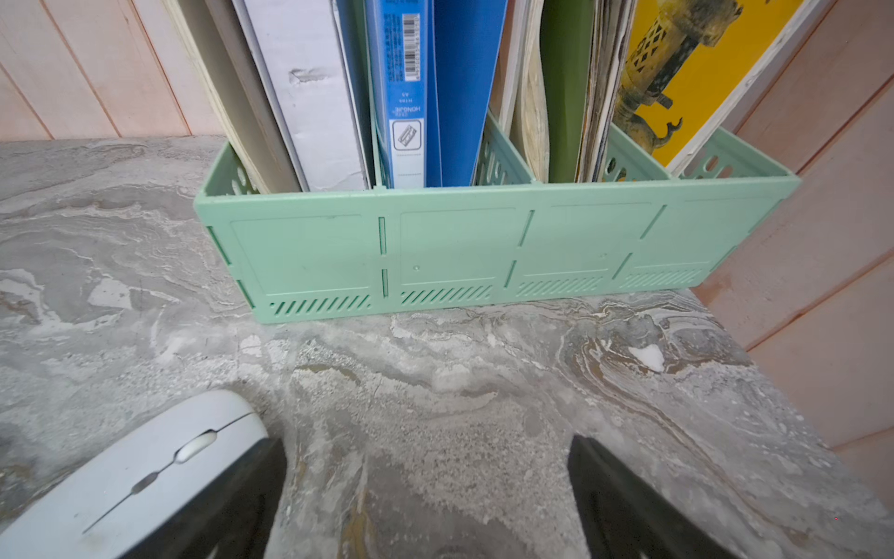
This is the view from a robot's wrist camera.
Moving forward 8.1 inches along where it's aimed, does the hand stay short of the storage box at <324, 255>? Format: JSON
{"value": false}
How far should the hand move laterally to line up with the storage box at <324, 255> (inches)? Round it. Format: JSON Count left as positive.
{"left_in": 2}
